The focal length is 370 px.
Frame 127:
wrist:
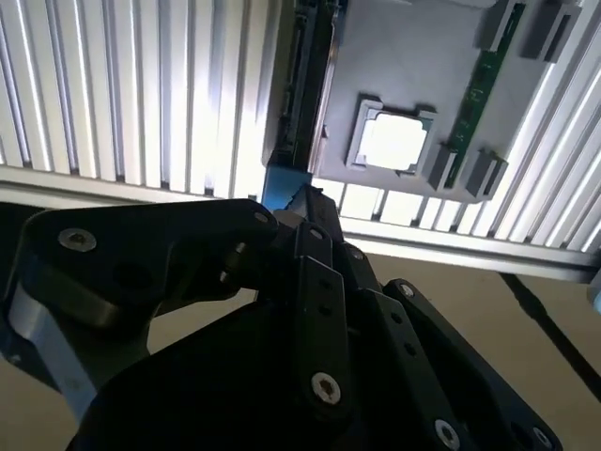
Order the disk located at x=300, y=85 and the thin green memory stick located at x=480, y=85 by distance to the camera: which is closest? The disk.
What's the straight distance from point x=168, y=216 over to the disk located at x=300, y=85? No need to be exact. 0.09 metres.
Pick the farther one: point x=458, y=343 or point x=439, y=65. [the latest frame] Point x=439, y=65.
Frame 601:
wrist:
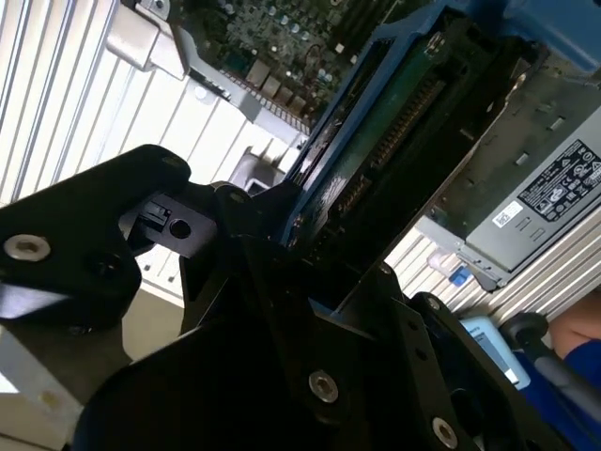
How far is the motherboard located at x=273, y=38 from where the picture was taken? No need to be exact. 0.40 metres.
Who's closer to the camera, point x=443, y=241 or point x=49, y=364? Point x=49, y=364.
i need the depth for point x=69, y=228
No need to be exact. 0.07 metres.
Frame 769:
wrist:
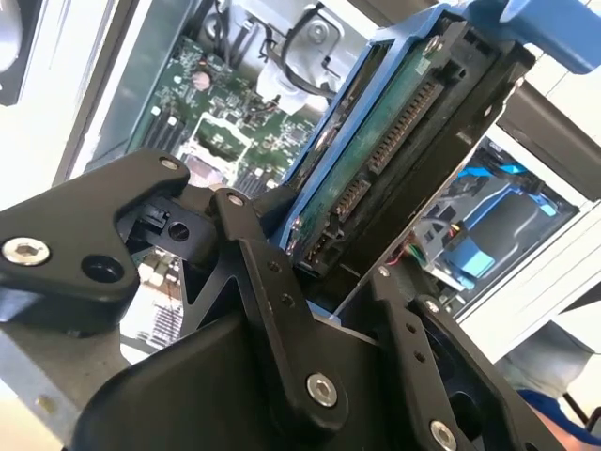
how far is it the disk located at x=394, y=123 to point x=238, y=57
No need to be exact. 0.38 metres.
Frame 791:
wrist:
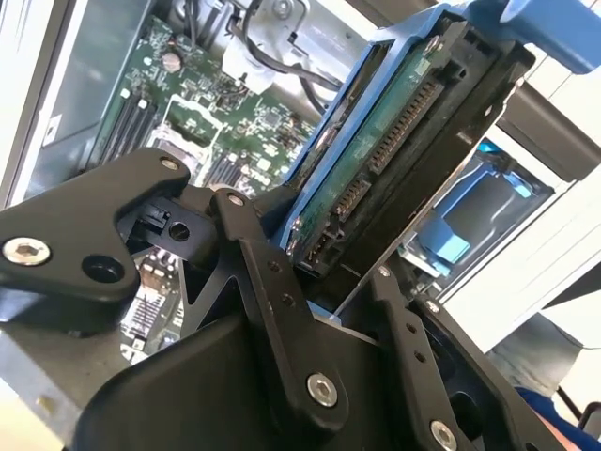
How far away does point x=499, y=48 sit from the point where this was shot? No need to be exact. 0.10 metres.
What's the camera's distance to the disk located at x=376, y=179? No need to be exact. 0.11 metres.
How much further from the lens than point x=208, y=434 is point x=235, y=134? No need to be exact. 0.40 metres.
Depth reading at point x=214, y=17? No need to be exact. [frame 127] 0.27 metres.
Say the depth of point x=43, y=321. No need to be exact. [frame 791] 0.06 metres.
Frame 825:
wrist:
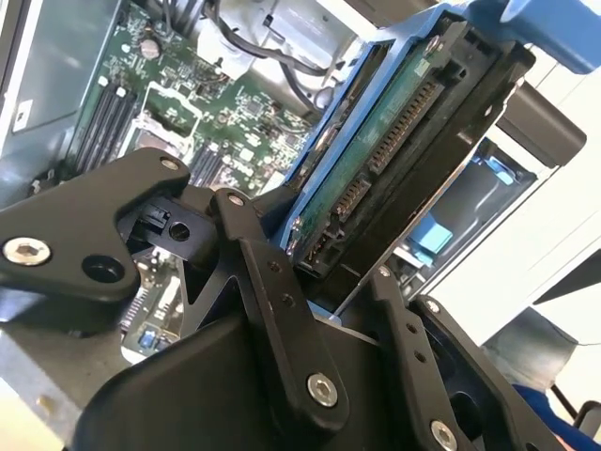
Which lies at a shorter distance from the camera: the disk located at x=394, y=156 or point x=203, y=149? The disk located at x=394, y=156.
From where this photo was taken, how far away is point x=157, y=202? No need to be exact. 0.10 metres.
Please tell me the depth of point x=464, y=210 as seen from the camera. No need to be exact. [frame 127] 0.36 metres.
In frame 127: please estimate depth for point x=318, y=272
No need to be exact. 0.10 metres.
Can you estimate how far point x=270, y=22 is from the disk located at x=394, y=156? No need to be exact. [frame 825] 0.27 metres.
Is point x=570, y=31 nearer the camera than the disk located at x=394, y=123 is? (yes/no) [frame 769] Yes.
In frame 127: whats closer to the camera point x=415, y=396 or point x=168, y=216 Point x=415, y=396.
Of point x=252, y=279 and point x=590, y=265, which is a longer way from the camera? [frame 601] Point x=590, y=265.
